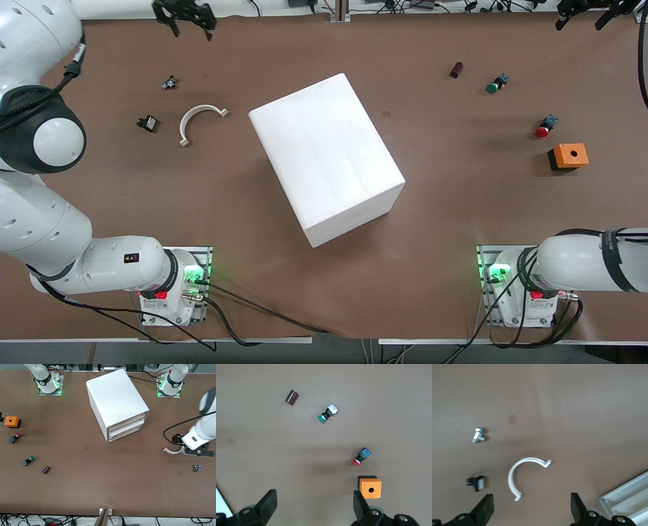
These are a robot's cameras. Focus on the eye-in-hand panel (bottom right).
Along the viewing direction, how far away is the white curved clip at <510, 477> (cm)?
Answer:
about 47.4 centimetres
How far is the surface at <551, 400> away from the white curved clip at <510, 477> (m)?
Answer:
about 0.305 metres
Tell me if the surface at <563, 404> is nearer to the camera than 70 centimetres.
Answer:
yes
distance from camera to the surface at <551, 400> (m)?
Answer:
about 0.431 metres
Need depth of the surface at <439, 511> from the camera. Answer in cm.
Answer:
about 52.8 centimetres
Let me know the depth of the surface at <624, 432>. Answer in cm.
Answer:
about 44.1 centimetres
